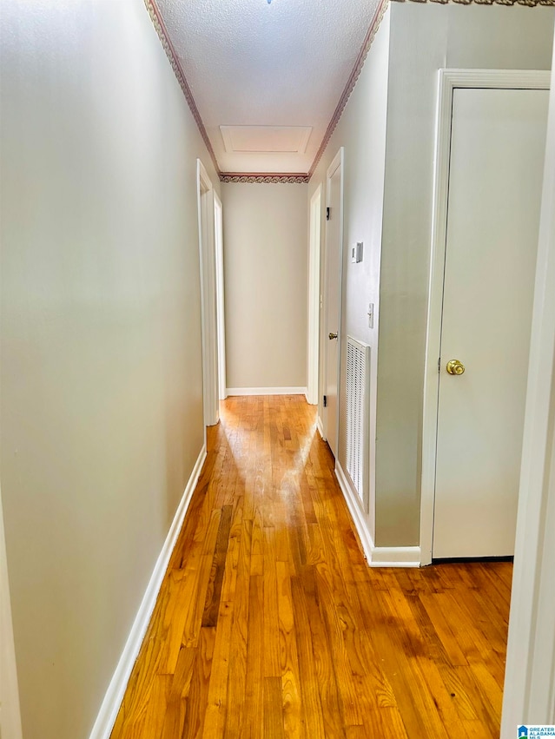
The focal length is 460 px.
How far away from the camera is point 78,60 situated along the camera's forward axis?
1114 millimetres

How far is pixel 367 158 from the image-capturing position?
7.01ft

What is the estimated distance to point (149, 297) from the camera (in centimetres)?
180

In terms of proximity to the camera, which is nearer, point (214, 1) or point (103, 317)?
point (103, 317)

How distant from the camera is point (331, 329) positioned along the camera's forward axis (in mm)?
3363

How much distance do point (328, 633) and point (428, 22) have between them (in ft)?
7.62

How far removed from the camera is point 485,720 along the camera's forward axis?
1333 millimetres

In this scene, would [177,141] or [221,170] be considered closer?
[177,141]

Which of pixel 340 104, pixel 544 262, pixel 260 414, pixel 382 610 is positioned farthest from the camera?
pixel 260 414

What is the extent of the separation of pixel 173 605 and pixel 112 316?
119 cm

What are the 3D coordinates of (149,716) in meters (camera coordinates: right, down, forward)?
(-0.37, 1.01, 1.34)

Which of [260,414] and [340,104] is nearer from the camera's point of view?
[340,104]

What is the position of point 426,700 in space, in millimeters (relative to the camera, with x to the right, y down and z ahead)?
(456, 1010, 1401)

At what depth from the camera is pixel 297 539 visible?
230 centimetres

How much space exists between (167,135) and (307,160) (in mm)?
2475

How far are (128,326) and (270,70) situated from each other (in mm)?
1775

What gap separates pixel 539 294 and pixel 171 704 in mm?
1495

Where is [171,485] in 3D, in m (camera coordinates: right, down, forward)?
(-0.51, 0.56, 2.21)

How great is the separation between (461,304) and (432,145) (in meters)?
0.65

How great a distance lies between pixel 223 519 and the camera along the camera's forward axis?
250 cm

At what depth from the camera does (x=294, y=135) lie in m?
3.56

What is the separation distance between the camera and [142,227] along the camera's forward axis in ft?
5.58

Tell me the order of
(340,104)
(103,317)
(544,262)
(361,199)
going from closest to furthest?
(544,262) → (103,317) → (361,199) → (340,104)
